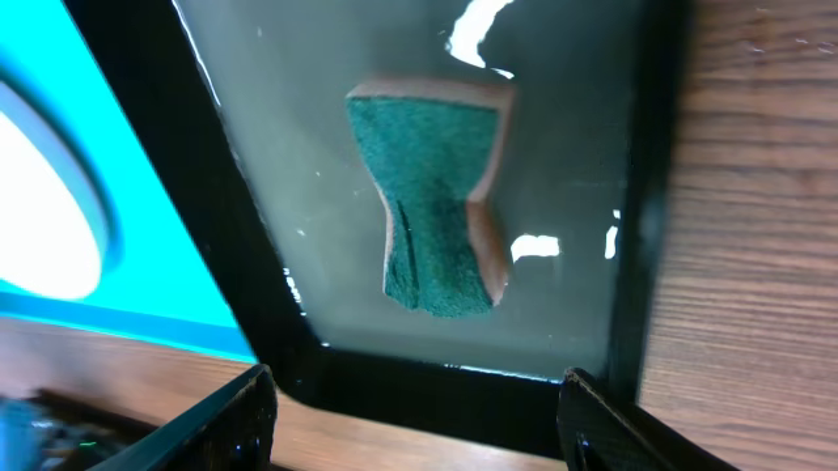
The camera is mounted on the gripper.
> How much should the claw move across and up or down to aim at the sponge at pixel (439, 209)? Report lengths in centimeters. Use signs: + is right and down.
(0.9, -1.4)
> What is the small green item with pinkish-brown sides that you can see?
It looks like a sponge
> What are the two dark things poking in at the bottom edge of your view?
Your gripper's fingers
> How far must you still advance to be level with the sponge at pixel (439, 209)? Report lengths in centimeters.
7.5
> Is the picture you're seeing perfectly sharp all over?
No, parts of it are blurry
